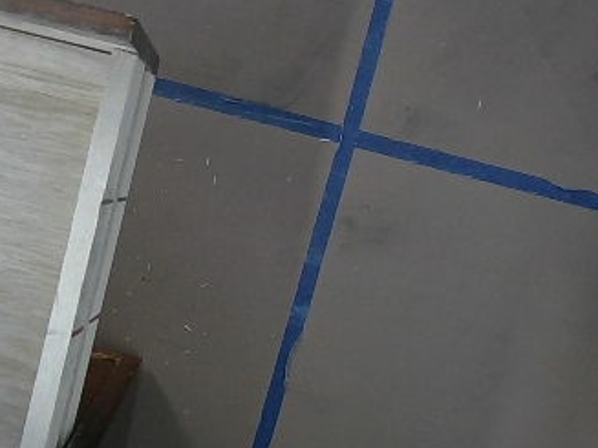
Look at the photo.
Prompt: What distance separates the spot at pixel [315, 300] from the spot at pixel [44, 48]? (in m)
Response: About 0.222 meters

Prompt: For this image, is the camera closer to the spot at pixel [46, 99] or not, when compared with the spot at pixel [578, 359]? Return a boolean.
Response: True

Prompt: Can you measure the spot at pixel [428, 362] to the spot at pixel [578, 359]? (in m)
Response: About 0.088 meters

